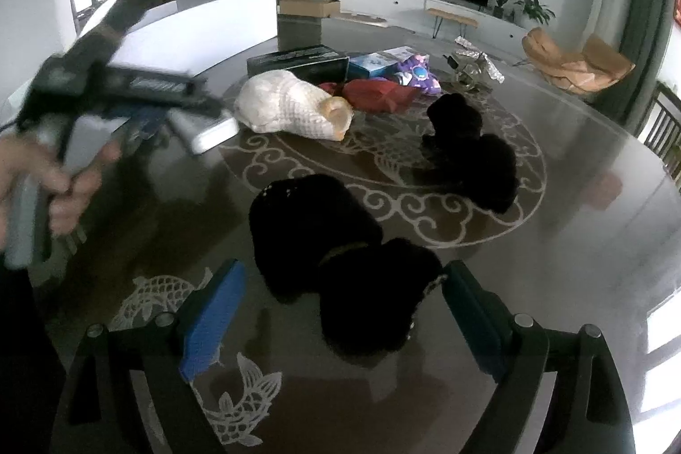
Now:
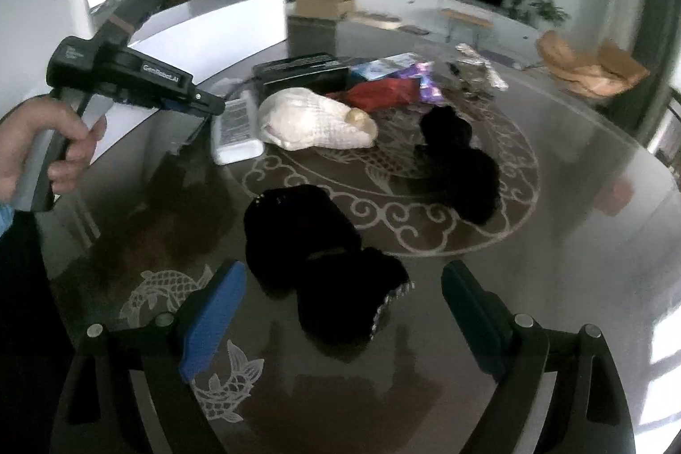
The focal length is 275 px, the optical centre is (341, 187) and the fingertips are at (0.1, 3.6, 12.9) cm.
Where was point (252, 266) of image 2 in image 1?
[261, 268]
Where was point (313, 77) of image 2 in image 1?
[310, 68]
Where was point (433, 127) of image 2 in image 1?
[442, 118]
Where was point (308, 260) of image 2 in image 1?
[326, 257]
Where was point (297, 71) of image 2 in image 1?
[294, 62]
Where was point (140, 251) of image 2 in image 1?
[131, 255]
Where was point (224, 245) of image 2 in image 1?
[223, 245]
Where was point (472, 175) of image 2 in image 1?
[489, 162]
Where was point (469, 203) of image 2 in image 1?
[489, 191]
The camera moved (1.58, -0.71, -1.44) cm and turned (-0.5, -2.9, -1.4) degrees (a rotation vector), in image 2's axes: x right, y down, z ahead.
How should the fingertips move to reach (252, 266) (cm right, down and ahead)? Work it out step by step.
Same point in image 1: (261, 268)
Lens distortion: small
Without the rotation = (261, 268) rotated by (0.5, 2.9, 1.4) degrees = (274, 263)
Disparity in x = 274 - 252 = 22 px
Pixels from centre = 274 - 341 = -67 px
Depth = (focal length * move right - pixels from centre * move ahead) / disparity = (275 * 1.58 - (-67) * (-1.44)) / 22 = (434.5 - 96.48) / 22 = 338.02 / 22 = 15.4 cm
Right of the camera: about -5.3 cm
Down from the camera: about 4.8 cm
From the fingertips = (right, down, depth) - fingertips = (-5.3, 4.8, 15.4) - (0.1, 3.6, 12.9) = (-5.4, 1.2, 2.5) cm
If I closed now, would that point be between the fingertips? no
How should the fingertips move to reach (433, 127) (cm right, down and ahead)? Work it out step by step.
Same point in image 1: (442, 118)
Lens distortion: too large to triangulate
Depth by eye: about 19.9 cm
Right of the camera: about 7.1 cm
Down from the camera: about -4.6 cm
From the fingertips = (right, down, depth) - fingertips = (7.1, -4.6, 19.9) - (0.1, 3.6, 12.9) = (7.0, -8.2, 7.0) cm
If I closed now, would that point be between the fingertips? no
